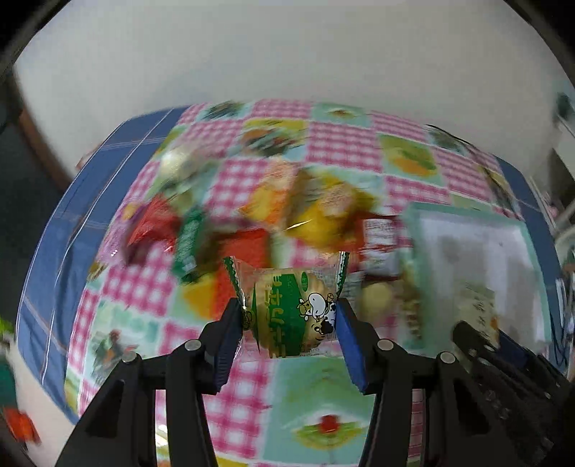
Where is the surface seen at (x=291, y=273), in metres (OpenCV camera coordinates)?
(0.002, 0.014, 0.113)

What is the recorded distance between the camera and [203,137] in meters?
0.354

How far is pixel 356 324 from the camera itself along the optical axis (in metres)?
0.088

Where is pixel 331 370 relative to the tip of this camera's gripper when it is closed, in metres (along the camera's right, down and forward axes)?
(0.043, 0.082, 0.052)

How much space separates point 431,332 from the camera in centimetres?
19.1

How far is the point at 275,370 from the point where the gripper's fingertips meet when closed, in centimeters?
9.6

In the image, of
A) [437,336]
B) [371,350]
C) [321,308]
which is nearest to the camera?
[371,350]

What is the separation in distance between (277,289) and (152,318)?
185mm

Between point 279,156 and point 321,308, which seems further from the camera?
point 279,156

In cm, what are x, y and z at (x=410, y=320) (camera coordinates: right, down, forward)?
(13.4, 8.0, 20.2)

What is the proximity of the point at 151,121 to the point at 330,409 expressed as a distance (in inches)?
26.35

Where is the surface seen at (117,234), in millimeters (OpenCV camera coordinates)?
(-216, -16, 221)

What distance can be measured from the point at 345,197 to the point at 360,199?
0.102 ft

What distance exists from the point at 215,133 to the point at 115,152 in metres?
0.280

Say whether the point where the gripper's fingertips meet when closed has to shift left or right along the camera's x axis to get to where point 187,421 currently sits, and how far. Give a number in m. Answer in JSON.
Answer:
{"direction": "left", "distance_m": 0.026}

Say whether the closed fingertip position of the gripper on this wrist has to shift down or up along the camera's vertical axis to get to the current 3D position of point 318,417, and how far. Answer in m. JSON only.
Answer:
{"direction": "down", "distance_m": 0.122}

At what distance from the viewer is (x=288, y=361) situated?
0.188 metres

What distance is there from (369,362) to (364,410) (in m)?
0.155

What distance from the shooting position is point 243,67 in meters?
0.355

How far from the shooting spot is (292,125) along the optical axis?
13.98 inches

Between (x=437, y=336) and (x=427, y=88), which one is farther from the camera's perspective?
(x=427, y=88)

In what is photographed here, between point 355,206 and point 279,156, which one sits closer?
point 355,206

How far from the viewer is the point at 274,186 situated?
246mm

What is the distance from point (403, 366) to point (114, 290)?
31.0 cm

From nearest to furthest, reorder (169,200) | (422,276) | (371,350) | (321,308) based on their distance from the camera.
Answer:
(371,350), (321,308), (422,276), (169,200)

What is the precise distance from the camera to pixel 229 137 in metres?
0.347

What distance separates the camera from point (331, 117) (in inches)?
14.47
